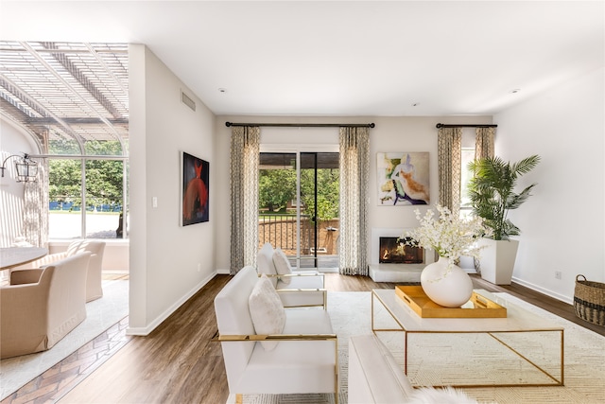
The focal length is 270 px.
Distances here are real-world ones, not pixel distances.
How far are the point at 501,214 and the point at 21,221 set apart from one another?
7.95 m

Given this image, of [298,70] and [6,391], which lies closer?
[6,391]

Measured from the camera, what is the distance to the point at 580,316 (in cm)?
301

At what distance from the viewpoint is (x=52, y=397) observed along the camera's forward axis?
1.80 m

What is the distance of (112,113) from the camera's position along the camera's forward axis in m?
4.50

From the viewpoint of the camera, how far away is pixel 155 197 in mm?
2863

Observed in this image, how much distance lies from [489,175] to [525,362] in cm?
289

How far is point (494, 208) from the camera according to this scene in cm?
430

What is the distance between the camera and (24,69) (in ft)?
11.8

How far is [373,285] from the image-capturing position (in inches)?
171

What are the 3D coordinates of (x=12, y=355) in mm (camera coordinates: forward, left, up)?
(2207, 2390, -1263)

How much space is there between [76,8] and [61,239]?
426 cm

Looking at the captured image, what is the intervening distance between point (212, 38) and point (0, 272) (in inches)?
195

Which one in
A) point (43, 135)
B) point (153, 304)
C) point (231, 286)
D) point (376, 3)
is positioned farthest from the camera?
point (43, 135)

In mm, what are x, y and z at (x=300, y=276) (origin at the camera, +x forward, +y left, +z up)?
(3074, 27, -858)

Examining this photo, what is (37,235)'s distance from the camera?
461cm

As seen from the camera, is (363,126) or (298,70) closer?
(298,70)

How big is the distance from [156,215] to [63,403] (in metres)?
1.63

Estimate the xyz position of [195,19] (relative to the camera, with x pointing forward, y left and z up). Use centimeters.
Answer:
(232, 93, 158)

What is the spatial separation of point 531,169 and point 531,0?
2.88 meters

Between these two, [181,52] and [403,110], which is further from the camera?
[403,110]

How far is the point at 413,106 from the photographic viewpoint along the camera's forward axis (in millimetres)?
4465

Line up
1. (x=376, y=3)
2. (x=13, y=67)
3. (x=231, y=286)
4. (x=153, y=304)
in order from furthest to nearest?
(x=13, y=67), (x=153, y=304), (x=376, y=3), (x=231, y=286)
